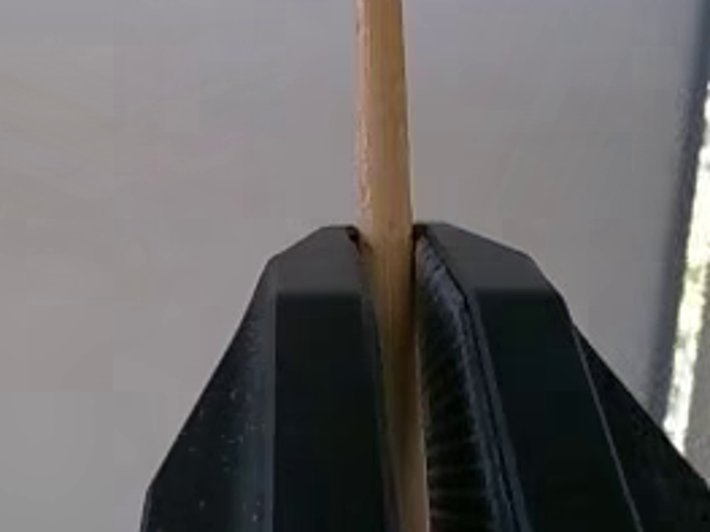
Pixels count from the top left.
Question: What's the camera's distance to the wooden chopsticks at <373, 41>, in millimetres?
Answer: 104 millimetres.

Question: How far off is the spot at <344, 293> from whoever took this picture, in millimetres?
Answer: 78 millimetres.

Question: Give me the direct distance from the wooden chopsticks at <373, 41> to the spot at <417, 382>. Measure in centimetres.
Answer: 3 centimetres.

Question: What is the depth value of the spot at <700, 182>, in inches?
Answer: 29 inches.

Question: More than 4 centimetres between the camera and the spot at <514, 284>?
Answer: Yes.

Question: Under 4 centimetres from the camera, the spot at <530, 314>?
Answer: No.

